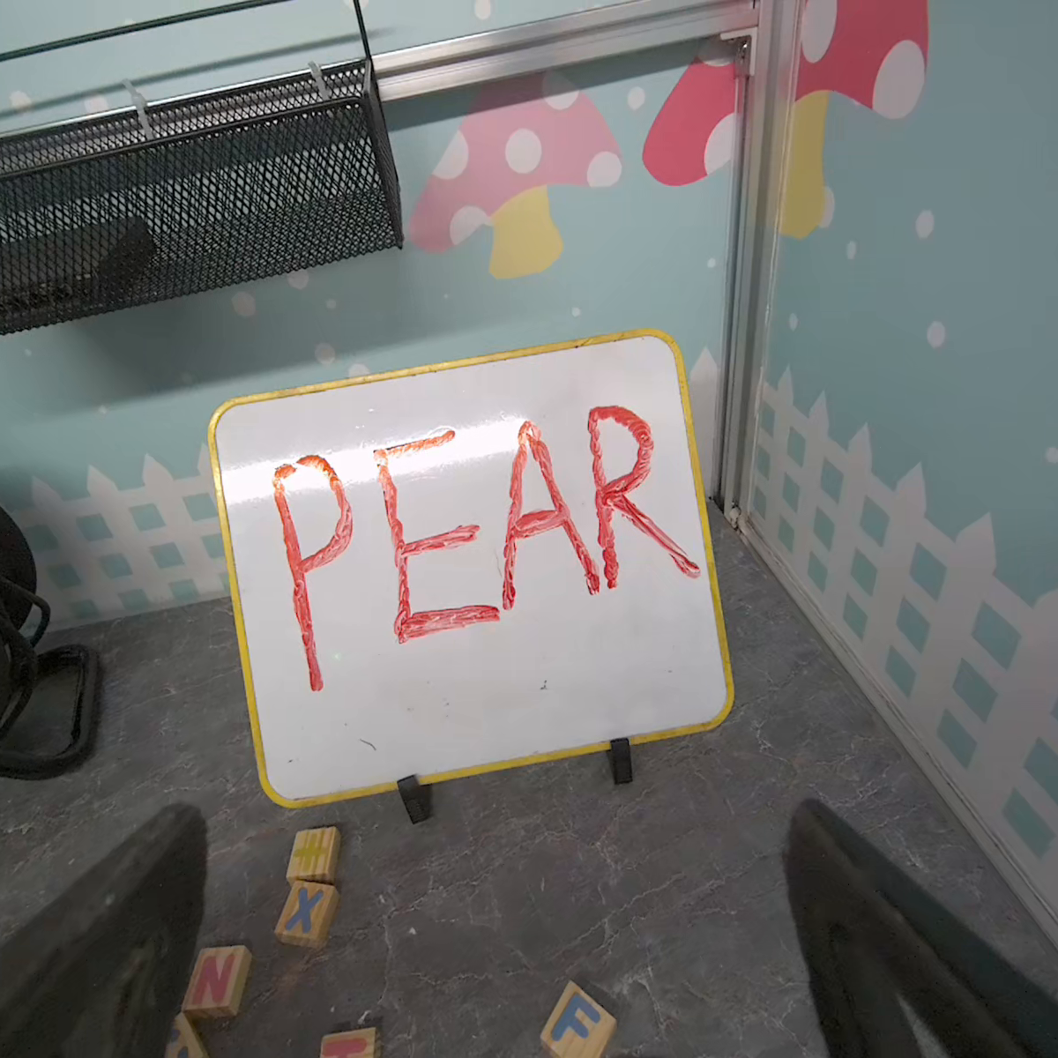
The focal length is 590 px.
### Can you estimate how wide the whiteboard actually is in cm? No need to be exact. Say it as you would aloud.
Thirty-five centimetres.

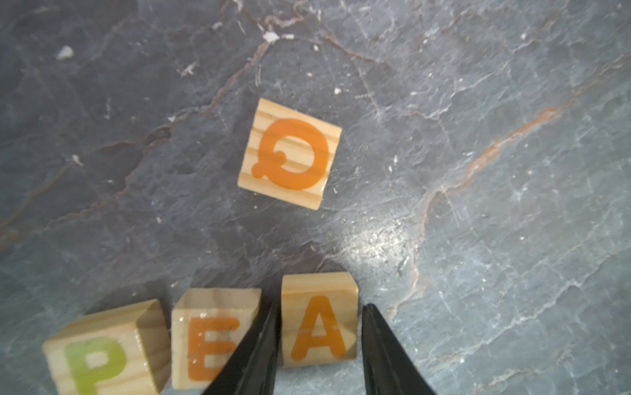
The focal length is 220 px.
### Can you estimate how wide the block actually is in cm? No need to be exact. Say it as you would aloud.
Three centimetres.

